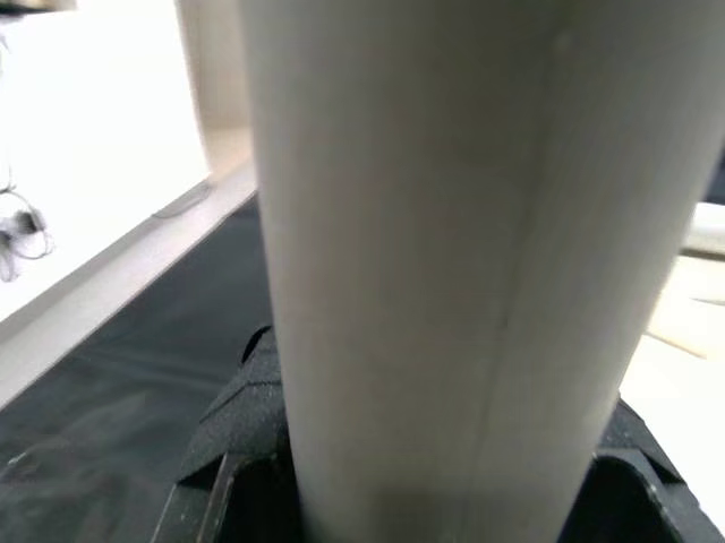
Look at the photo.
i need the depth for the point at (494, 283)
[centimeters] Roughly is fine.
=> 4 centimeters, roughly.
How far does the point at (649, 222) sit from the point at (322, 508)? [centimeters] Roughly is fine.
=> Somewhere around 5 centimeters.
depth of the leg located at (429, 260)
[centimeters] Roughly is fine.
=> Looks like 4 centimeters.
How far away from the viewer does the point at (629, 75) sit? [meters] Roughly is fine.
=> 0.04 meters.
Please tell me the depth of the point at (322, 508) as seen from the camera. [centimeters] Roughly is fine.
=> The point at (322, 508) sits about 6 centimeters away.
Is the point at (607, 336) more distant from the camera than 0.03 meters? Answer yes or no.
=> yes
